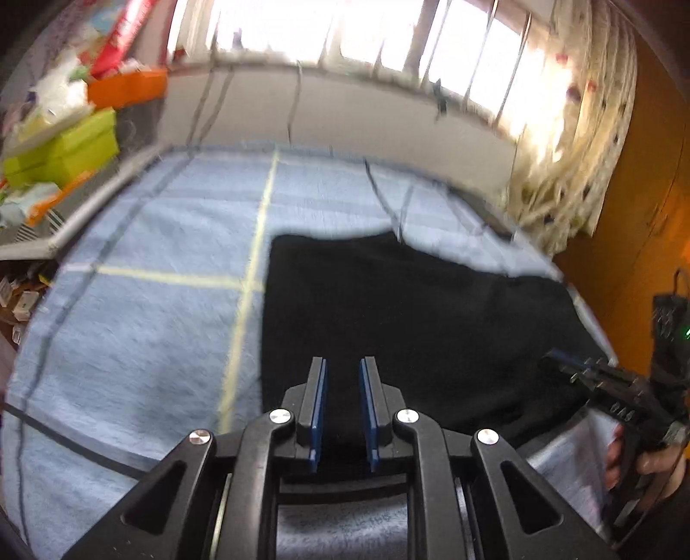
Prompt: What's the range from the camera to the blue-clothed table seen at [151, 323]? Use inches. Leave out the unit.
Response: 6.0

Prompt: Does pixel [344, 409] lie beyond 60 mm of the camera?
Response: Yes

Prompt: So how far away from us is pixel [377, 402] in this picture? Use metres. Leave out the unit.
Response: 0.084

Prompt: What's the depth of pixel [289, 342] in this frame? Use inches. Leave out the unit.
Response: 6.2

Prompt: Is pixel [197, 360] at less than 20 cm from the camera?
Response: Yes

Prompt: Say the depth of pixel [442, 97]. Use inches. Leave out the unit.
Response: 21.3

